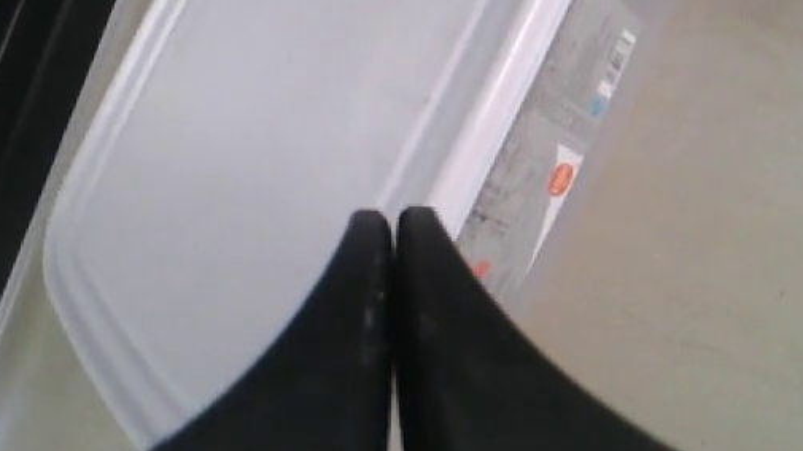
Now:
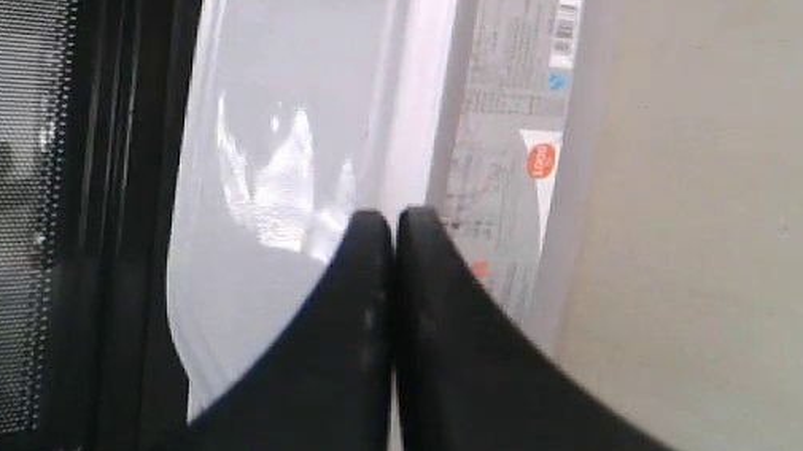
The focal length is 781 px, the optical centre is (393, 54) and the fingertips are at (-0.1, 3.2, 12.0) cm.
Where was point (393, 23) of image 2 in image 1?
[488, 3]
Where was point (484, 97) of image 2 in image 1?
[547, 100]
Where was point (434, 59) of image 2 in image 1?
[534, 50]
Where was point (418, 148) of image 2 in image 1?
[495, 128]
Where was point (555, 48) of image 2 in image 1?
[606, 75]
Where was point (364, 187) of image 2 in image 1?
[412, 155]
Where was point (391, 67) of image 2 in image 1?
[481, 43]
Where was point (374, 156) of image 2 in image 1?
[435, 124]
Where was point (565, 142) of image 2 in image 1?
[581, 168]
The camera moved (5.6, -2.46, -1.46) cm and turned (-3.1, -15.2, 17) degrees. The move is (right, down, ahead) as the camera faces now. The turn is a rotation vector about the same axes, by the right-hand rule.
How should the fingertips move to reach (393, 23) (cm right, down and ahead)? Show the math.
Same point in image 1: (488, 3)
Lens distortion: small
With the camera's turn undone = (488, 3) rotated by (3.1, 15.2, -17) degrees = (681, -104)
Disparity in x = 681 - 393 = 288 px
Pixels from centre = 681 - 393 = 288 px
Depth = (focal length * move right - pixels from centre * move ahead) / disparity = (781 * 5.6 - 288 * (-1.46)) / 288 = (4373.6 - (-420.48)) / 288 = 4794.08 / 288 = 16.6 cm
Right of the camera = (x - centre x) * depth / focal length = (393 - 393) * 16.6 / 781 = 0.0 cm
Down from the camera = (y - centre y) * depth / focal length = (23 - 54) * 16.6 / 781 = -0.7 cm
From the fingertips = (right, down, depth) - fingertips = (0.0, -0.7, 16.6) - (-0.1, 3.2, 12.0) = (0.1, -3.9, 4.6) cm
Would the fingertips close on that exact spot? no
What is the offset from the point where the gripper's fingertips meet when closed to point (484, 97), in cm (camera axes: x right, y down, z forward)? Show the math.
Same point in image 1: (547, 100)
Lens distortion: small
With the camera's turn undone = (547, 100) rotated by (3.1, 15.2, -17) degrees = (778, -24)
Disparity in x = 778 - 484 = 294 px
Pixels from centre = 778 - 393 = 385 px
Depth = (focal length * move right - pixels from centre * move ahead) / disparity = (781 * 5.6 - 385 * (-1.46)) / 294 = (4373.6 - (-562.1)) / 294 = 4935.7 / 294 = 16.8 cm
Right of the camera = (x - centre x) * depth / focal length = (484 - 393) * 16.8 / 781 = 2.0 cm
Down from the camera = (y - centre y) * depth / focal length = (97 - 54) * 16.8 / 781 = 0.9 cm
From the fingertips = (right, down, depth) - fingertips = (2.0, 0.9, 16.8) - (-0.1, 3.2, 12.0) = (2.1, -2.3, 4.8) cm
Would the fingertips close on that exact spot? no
